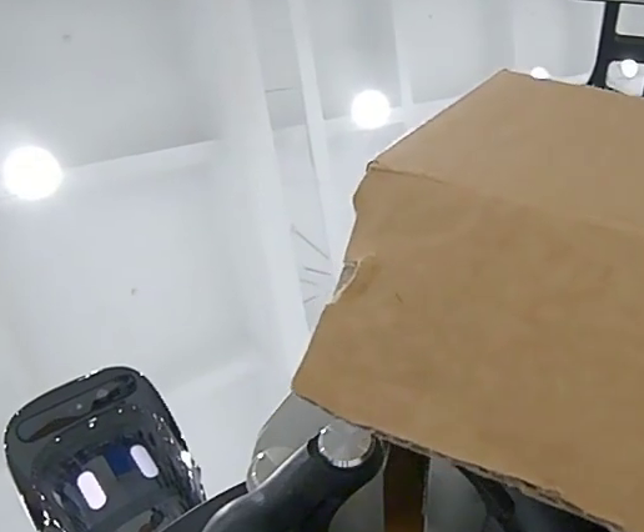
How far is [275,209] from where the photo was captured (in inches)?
159.44

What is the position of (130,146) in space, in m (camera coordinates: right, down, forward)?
(-1.152, -0.675, 3.734)

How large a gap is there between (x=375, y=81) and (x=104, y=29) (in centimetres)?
168.6

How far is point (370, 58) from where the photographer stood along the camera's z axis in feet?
13.822

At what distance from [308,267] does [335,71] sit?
1.342 metres

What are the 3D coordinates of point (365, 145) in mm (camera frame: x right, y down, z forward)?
(228, -812, 4232)

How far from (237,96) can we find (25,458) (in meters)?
3.571

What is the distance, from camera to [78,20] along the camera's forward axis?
3.516 metres

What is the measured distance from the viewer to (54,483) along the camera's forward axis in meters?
0.576

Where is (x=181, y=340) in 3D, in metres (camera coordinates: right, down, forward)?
(-0.934, 0.495, 4.011)

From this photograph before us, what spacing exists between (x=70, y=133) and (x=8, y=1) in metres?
0.709

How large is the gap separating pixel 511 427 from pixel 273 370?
13.884ft

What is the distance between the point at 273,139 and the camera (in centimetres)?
404.0

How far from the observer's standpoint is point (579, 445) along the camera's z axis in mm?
63

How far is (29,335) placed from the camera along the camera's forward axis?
3.612 metres

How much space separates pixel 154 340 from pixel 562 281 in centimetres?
404.0

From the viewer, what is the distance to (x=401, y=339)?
7.4 cm

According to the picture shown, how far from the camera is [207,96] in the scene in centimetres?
389.5
